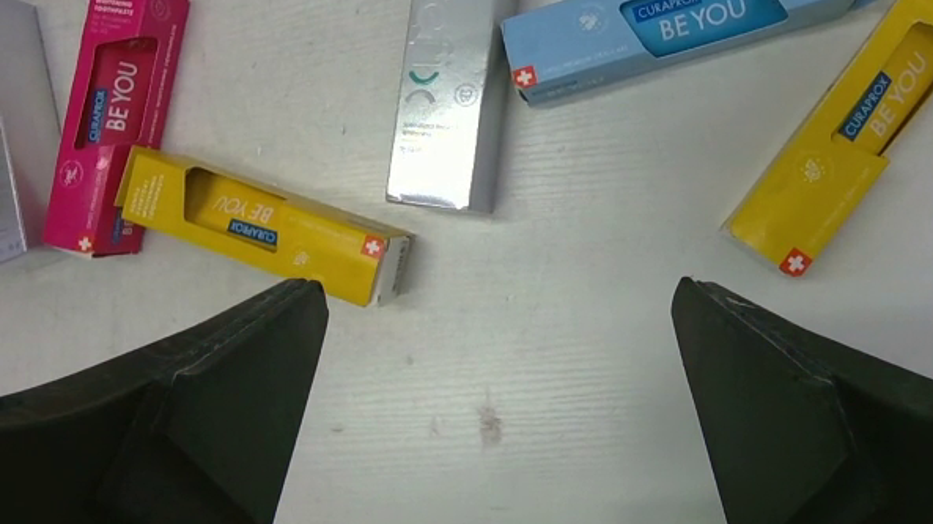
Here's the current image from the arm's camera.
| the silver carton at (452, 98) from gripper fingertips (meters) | 0.161 |
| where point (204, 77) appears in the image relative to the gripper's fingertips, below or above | above |
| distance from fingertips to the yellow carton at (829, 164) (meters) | 0.179 |
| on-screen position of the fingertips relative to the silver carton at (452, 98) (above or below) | below |
